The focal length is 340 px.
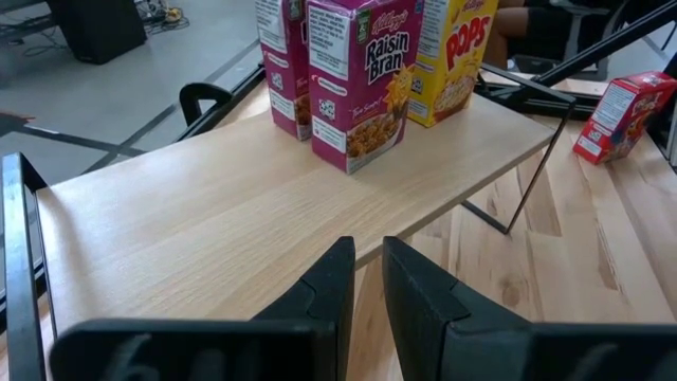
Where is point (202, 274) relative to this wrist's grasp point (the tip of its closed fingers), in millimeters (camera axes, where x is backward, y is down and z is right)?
(-97, 30, -94)

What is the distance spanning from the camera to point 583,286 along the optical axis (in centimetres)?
36.7

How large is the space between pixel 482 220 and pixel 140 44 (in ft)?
12.22

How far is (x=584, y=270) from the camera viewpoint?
38.2 centimetres

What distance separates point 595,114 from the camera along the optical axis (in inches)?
19.87

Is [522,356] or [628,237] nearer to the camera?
[522,356]

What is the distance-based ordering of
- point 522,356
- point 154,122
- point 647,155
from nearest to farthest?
point 522,356 < point 647,155 < point 154,122

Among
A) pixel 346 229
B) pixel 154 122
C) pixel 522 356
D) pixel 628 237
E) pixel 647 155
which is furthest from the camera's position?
pixel 154 122

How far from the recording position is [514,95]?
2.005 feet

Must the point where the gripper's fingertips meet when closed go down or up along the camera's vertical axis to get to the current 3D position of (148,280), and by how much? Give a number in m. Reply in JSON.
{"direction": "down", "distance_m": 0.033}

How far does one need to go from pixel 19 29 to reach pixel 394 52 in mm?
3862

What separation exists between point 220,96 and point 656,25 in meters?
0.71

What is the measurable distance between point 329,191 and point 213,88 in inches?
17.81

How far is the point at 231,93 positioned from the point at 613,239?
623mm

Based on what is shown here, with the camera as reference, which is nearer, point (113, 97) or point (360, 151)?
point (360, 151)

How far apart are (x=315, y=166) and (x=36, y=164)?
2.33 metres

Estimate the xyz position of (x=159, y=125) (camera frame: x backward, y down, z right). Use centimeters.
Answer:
(-218.8, -43.7, -116.7)

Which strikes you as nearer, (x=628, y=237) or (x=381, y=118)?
(x=381, y=118)

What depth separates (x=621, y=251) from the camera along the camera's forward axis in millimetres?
402

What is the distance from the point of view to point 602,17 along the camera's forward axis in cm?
149.6

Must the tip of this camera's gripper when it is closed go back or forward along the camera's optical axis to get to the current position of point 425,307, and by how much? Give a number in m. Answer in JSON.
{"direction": "back", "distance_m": 0.041}

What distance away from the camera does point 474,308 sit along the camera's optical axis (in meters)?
0.06

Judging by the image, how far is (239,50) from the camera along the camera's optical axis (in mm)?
3107

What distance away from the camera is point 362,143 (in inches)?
10.39

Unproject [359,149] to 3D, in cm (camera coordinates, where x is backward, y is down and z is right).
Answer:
(-26.5, -3.4, 1.4)

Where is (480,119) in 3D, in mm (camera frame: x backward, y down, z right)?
(-339, -74, 139)

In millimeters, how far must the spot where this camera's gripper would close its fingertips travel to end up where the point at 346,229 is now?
126
